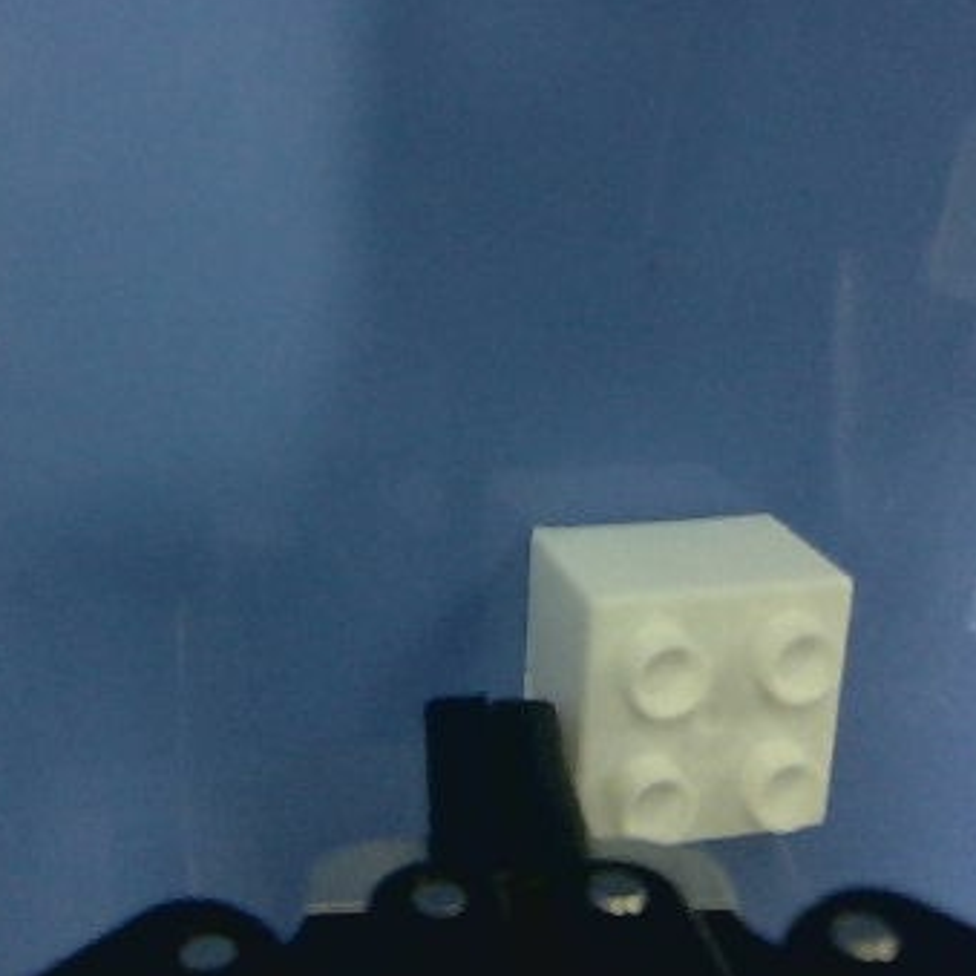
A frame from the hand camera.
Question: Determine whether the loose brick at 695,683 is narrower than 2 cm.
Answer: No.

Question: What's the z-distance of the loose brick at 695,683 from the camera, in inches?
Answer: It's about 5.8 in away.

